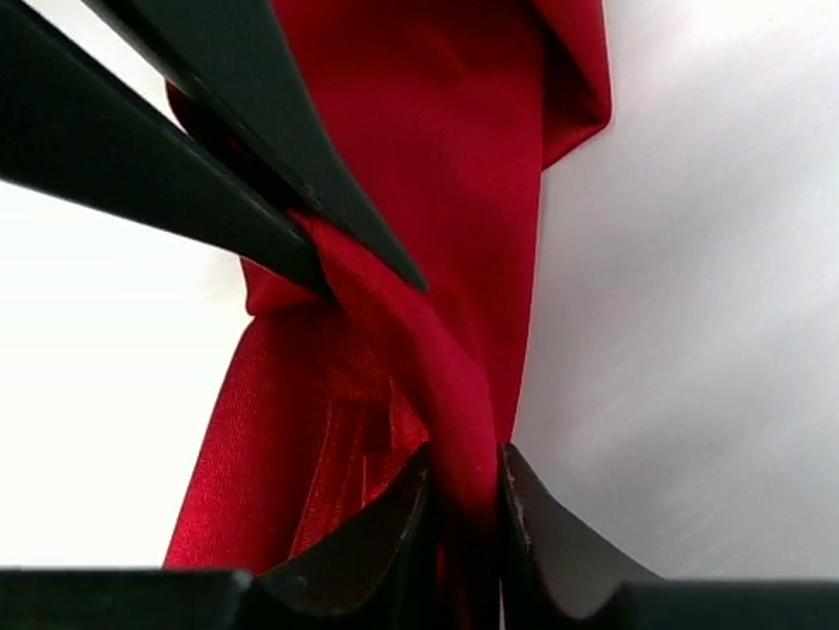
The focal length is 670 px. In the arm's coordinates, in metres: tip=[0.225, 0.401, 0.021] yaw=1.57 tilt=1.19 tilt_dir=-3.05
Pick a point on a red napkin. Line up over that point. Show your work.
Red napkin: pixel (457, 81)
Where the gripper would land: (463, 463)
Error right in the image ~ 0.001 m
Error up in the image ~ 0.094 m
Image right, in the arm's axes = (cos(yaw), sin(yaw)) = (cos(1.57), sin(1.57)) = (0.001, 1.000)
Image up, in the arm's axes = (-sin(yaw), cos(yaw)) = (-1.000, 0.001)
Move = error right * image right + error up * image up = 0.001 * (0.001, 1.000) + 0.094 * (-1.000, 0.001) = (-0.094, 0.001) m
Goal = tip + move = (0.225, 0.401) + (-0.094, 0.001) = (0.131, 0.402) m
Distance to move = sqrt((-0.094)**2 + 0.001**2) = 0.094 m
Lined up before moving (within 0.02 m)? 0.094 >= 0.02, so no
